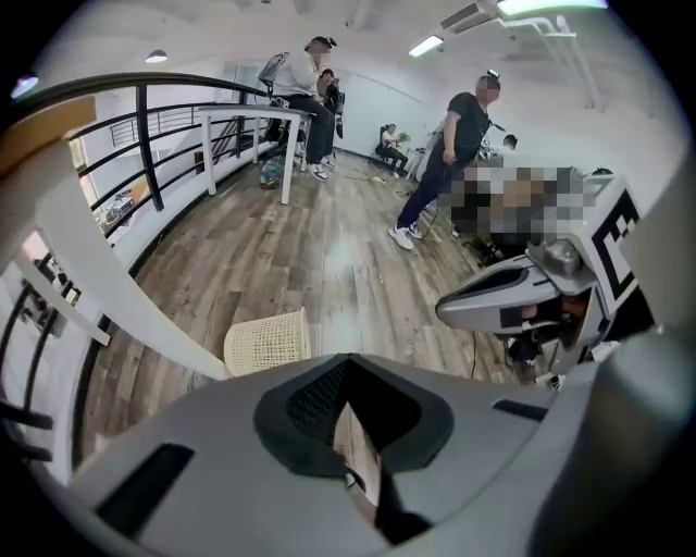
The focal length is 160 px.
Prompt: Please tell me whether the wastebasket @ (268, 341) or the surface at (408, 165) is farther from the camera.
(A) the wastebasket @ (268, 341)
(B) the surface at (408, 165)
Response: (B)

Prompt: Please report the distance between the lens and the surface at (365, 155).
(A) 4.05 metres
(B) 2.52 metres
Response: (A)

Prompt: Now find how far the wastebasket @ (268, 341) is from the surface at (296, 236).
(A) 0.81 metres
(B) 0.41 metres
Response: (A)

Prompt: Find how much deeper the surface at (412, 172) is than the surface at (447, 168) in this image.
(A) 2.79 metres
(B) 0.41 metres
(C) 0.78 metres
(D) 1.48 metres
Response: (A)

